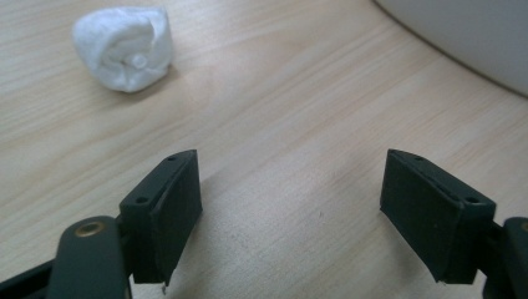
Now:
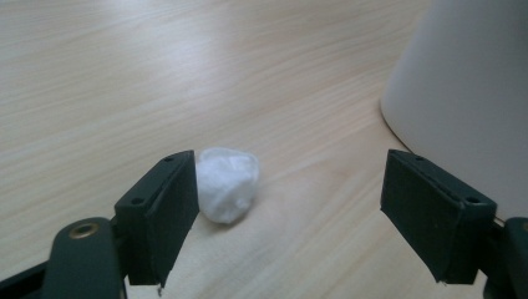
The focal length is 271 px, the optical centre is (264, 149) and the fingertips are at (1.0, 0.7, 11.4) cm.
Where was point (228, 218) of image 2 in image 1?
[127, 85]
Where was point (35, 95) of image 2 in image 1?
out of view
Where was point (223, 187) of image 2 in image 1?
[103, 30]
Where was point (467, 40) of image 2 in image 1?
out of view
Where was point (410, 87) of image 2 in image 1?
out of view
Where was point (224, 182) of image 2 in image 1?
[105, 24]
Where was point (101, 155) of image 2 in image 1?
out of view
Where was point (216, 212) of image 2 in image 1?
[100, 70]
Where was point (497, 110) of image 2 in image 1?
out of view
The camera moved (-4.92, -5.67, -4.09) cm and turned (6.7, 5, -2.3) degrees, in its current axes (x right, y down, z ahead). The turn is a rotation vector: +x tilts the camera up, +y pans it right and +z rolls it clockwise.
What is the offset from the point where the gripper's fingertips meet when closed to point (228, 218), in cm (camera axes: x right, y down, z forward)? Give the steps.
In image 1: (127, 85)
Lens distortion: small
Corrected for the turn = (127, 85) rotated by (-6.7, -5, 2.3) degrees = (102, 109)
Shift in x = 102 − 228 = -126 px
Pixels from centre = 102 − 264 = -162 px
Depth = (focal length × move right − pixels from centre × move ahead) / shift = (271 × (-4.92) − (-162) × (-4.09)) / (-126) = (-1333.32 − 662.58) / (-126) = -1995.9 / (-126) = 15.8 cm
Right of the camera = (x − centre x) × depth / focal length = (228 − 264) × 15.8 / 271 = -2.1 cm
Down from the camera = (y − centre y) × depth / focal length = (218 − 149) × 15.8 / 271 = 4.0 cm
From the fingertips = (right, down, depth) − fingertips = (-2.1, 4.0, 15.8) − (1.0, 0.7, 11.4) = (-3.1, 3.3, 4.4) cm
Would closing now pinch that exact spot? no
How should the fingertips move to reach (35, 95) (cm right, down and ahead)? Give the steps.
In image 1: out of view, so can't triangulate
Depth ≈ 21.1 cm
Right of the camera ≈ -18.0 cm
Down from the camera ≈ -4.3 cm
From the fingertips = (right, down, depth) − fingertips = (-18.0, -4.3, 21.1) − (1.0, 0.7, 11.4) = (-19.0, -5.0, 9.7) cm
Would closing now pinch that exact spot? no
